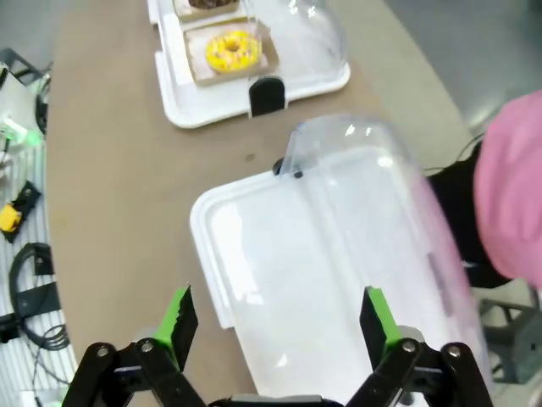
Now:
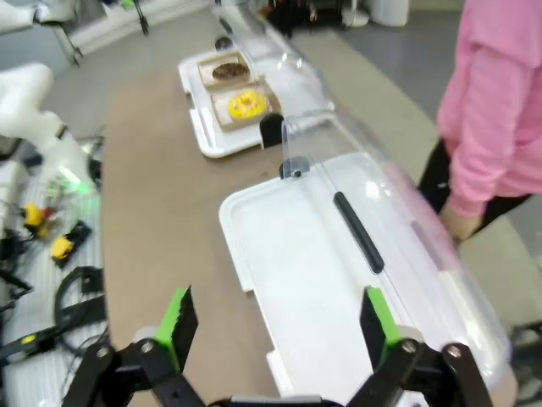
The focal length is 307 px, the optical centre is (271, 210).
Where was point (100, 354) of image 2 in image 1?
on the gripper
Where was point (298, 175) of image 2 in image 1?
[298, 176]
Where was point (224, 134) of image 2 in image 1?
[200, 91]
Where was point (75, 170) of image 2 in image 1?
[21, 119]
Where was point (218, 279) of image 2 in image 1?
hidden
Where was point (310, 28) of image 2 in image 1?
out of view
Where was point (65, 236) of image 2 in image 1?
[12, 203]
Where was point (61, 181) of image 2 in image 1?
[6, 134]
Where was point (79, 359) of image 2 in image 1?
[44, 351]
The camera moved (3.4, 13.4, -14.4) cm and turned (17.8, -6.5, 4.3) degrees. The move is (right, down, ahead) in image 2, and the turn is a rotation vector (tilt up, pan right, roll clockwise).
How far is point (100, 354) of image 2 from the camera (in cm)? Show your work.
In image 1: it moves with the camera, so can't triangulate
Depth by eye: about 8.6 cm
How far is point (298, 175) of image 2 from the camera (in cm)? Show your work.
In image 1: (298, 176)
Lens distortion: small
Without the rotation = (298, 176) rotated by (-17.8, 6.5, -4.3) degrees = (335, 269)
Parallax in y = 269 - 175 = 94 px
Pixels from centre = 269 - 210 = 59 px
Depth = (focal length * move down - pixels from centre * move ahead) / parallax = (307 * 13.4 - 59 * (-14.4)) / 94 = (4113.8 - (-849.6)) / 94 = 4963.4 / 94 = 52.8 cm
